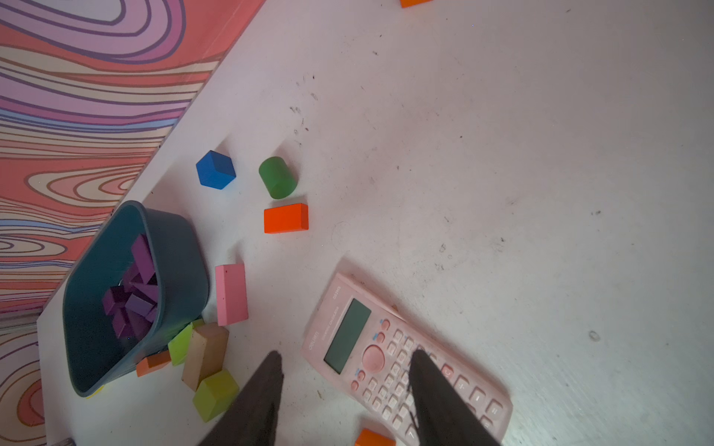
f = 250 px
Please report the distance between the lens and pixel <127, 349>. About 40.1 cm from the camera.
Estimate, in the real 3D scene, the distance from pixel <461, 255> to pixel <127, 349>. I'd say 51.4 cm.
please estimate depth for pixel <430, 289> That's 20.6 cm.
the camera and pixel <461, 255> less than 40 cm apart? yes
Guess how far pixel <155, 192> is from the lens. The camera is 40.8 cm from pixel <155, 192>.
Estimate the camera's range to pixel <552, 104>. About 18.0 cm.
